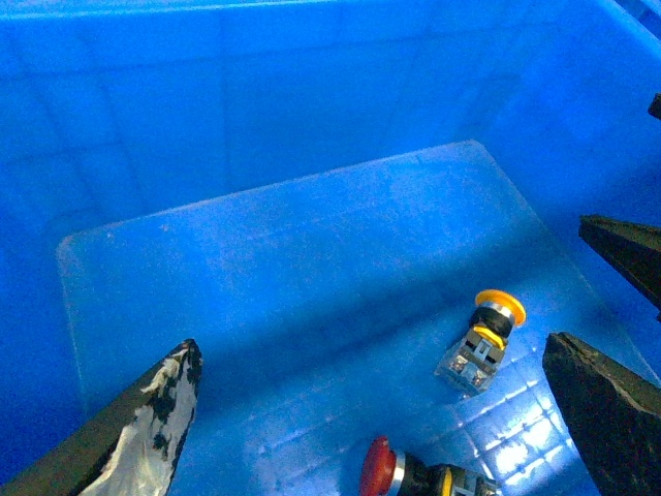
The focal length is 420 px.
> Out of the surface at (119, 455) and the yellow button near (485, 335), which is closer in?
surface at (119, 455)
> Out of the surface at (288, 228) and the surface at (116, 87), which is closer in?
surface at (116, 87)
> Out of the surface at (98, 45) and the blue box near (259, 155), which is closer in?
surface at (98, 45)
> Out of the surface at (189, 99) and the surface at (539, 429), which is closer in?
surface at (189, 99)
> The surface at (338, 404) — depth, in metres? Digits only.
0.283
